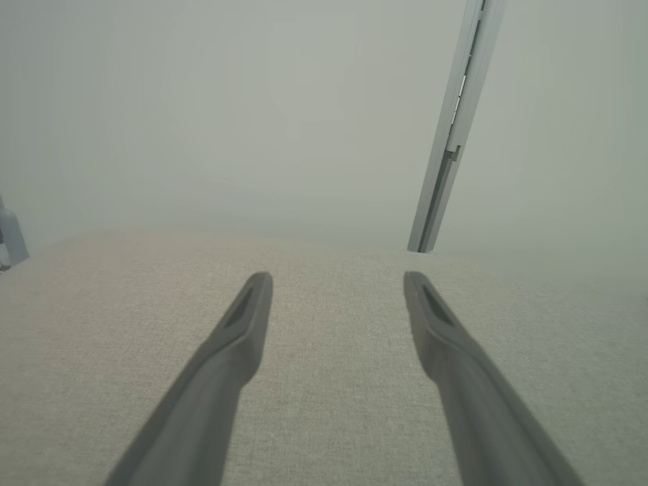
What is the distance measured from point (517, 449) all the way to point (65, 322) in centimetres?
34.9

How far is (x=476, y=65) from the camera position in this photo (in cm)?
66.4

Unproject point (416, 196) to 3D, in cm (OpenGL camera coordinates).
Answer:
(21.4, 10.6, -75.6)

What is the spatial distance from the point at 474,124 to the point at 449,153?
78 millimetres

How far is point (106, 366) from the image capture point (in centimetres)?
24.6

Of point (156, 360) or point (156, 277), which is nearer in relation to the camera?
point (156, 360)

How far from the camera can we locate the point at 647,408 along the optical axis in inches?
9.61

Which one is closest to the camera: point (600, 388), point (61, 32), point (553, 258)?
point (600, 388)

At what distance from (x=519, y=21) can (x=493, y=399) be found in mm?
811

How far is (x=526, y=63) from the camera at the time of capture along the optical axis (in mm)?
651

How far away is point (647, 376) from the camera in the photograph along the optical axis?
0.277 meters

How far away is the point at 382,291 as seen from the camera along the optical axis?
14.75 inches

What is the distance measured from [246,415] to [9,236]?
90.0cm

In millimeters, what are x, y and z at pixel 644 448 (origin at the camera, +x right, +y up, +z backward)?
(239, -153, -213)

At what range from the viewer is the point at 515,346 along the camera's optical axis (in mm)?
301

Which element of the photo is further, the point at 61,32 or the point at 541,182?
the point at 541,182

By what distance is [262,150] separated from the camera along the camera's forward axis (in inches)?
27.87

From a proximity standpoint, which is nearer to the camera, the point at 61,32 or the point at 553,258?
the point at 61,32

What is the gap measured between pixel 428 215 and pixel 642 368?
53.5 centimetres

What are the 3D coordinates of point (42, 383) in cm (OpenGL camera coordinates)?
(-19.6, -9.8, -22.9)

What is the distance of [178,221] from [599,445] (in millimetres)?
791

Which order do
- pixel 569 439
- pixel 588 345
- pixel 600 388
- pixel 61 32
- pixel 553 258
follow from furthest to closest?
pixel 553 258 → pixel 61 32 → pixel 588 345 → pixel 600 388 → pixel 569 439

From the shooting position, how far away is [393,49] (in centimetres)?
64.3
